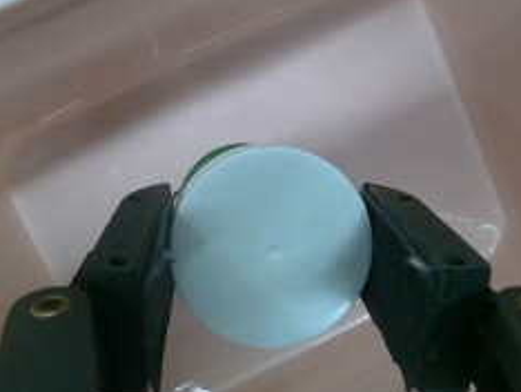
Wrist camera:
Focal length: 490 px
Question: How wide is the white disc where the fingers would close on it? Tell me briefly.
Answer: Something like 3.7 centimetres.

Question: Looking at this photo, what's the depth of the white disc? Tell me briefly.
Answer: Looks like 9.0 centimetres.

